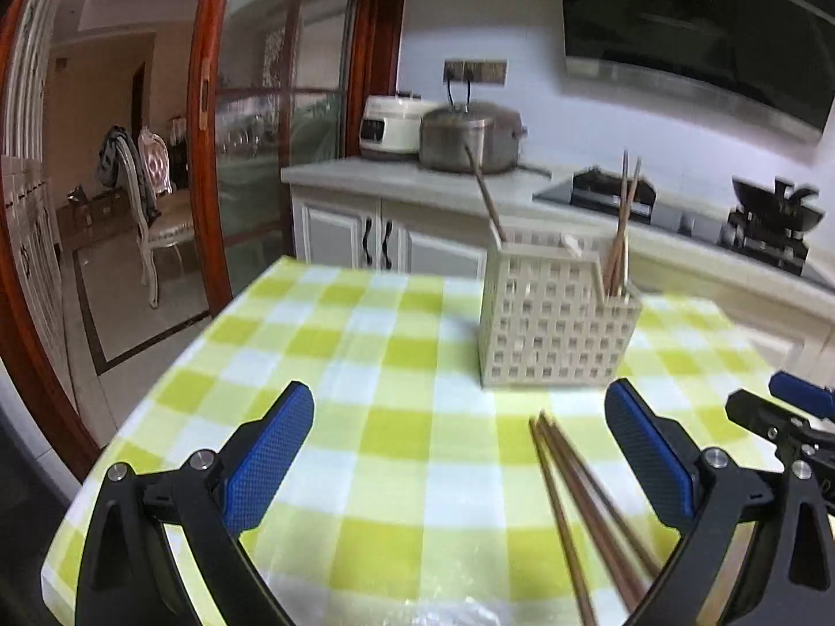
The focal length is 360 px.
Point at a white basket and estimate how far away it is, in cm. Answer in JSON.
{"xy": [551, 328], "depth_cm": 31.0}
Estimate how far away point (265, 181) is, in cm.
109.8
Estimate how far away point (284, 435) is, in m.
0.091
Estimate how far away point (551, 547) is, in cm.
19.0
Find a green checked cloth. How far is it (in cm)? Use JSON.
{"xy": [407, 531], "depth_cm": 19.9}
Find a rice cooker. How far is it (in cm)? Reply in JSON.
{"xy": [388, 136], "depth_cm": 106.5}
